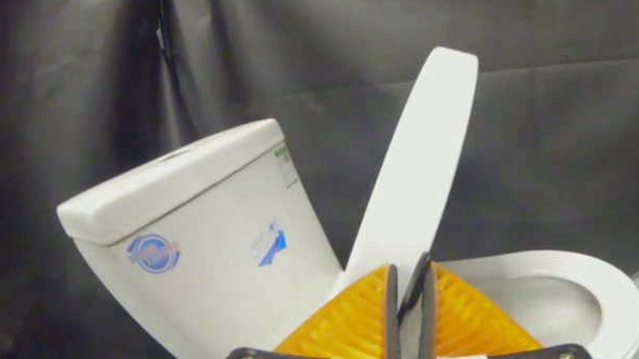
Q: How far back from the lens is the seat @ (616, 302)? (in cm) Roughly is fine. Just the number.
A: 30
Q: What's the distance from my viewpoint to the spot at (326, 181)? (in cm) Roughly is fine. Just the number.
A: 90
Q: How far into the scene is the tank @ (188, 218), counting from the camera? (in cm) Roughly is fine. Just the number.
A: 35
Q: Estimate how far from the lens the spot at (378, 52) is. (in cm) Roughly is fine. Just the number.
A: 69
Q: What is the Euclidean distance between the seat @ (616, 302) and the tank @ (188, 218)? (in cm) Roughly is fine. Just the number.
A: 53
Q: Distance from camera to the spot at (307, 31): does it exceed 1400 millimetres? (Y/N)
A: N
